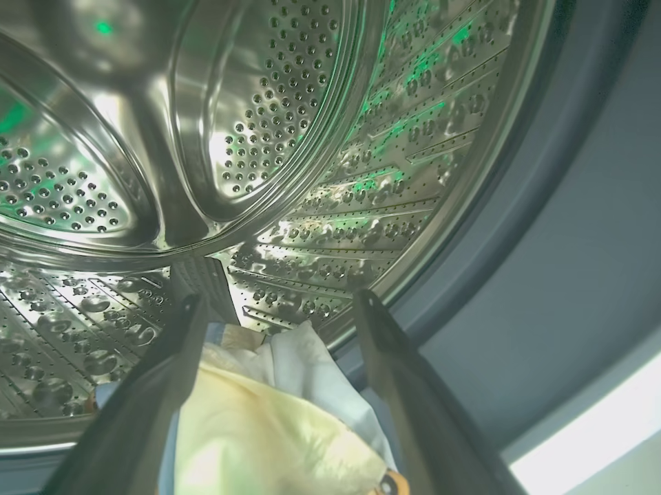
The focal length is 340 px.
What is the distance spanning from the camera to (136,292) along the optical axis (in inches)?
13.40

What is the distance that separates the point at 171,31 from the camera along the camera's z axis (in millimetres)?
264

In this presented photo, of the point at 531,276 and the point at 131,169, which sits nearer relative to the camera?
the point at 531,276

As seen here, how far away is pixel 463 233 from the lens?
0.428 feet

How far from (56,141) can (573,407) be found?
402 millimetres

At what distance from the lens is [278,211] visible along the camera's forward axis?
0.402m

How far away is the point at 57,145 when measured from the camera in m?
0.285

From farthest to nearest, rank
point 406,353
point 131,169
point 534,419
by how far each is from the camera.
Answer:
point 131,169 > point 534,419 > point 406,353

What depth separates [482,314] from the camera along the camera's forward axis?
4.88 inches

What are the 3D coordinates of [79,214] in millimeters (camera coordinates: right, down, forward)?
(-270, -36, 330)

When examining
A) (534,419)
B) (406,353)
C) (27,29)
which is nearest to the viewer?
(406,353)

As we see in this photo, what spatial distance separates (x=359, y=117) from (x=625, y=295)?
303mm

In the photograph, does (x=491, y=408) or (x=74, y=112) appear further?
(x=74, y=112)

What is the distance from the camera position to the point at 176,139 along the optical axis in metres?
0.322

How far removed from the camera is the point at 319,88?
1.136 feet

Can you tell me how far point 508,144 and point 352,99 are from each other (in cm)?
26.9

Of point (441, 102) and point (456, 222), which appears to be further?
point (441, 102)

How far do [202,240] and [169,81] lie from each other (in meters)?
0.181

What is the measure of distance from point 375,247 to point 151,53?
0.855ft

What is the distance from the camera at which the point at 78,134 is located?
11.34 inches

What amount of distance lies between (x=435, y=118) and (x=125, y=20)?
26.5 centimetres

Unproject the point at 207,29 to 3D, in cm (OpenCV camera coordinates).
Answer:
(-10.7, -19.2, 27.7)

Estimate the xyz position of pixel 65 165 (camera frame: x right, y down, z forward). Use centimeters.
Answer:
(-26.1, -8.1, 29.8)
